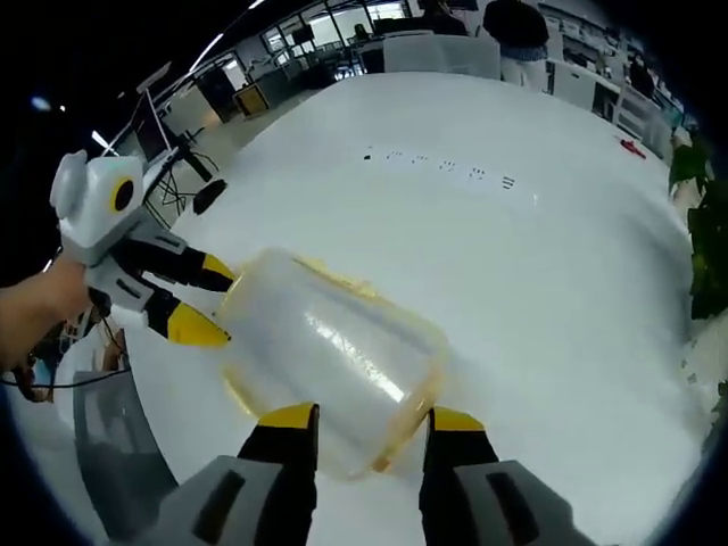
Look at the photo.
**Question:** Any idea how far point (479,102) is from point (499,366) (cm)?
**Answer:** 54.1 centimeters

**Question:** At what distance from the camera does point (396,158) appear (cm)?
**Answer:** 31.8 centimeters

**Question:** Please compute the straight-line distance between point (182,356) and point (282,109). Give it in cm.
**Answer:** 429.8 centimeters

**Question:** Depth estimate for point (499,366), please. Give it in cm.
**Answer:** 17.0 centimeters

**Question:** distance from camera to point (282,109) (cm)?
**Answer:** 299.2 centimeters

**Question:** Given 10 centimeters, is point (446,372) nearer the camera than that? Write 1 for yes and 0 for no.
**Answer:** 0

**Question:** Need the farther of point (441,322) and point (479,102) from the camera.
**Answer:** point (479,102)

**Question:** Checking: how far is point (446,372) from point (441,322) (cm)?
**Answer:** 4.5 centimeters

